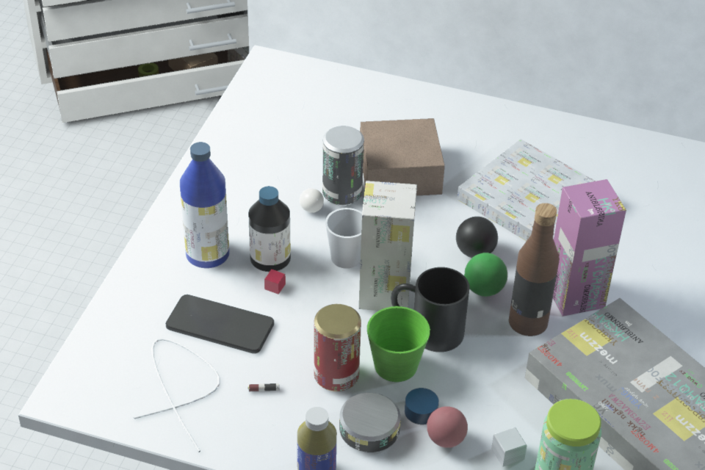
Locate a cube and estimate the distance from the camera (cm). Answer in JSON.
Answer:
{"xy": [509, 446], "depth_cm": 189.7}

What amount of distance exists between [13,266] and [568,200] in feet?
4.953

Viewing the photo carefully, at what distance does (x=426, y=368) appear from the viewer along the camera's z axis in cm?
203.9

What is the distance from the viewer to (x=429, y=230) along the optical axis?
2.249 metres

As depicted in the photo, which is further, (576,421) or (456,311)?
(456,311)

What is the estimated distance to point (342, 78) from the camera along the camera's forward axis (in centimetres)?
253.3

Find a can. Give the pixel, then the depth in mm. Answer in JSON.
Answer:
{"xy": [369, 422], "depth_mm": 1920}

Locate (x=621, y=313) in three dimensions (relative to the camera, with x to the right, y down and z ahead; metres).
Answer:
(0.396, 0.115, 2.048)

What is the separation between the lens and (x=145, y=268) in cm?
217.4

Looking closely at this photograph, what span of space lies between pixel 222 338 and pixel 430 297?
0.317 meters

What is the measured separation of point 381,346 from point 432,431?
18.6 centimetres

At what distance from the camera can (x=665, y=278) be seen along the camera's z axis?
2183 millimetres

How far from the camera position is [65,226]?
124.78 inches

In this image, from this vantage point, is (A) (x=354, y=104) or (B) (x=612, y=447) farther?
(A) (x=354, y=104)

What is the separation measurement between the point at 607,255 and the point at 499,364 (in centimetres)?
22.7

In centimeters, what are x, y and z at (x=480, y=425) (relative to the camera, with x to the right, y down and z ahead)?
(18.1, 26.9, 196.5)

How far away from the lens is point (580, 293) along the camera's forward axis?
2.092 meters

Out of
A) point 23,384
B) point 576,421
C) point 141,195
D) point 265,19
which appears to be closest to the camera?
point 576,421

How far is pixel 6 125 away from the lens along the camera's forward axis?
11.224ft
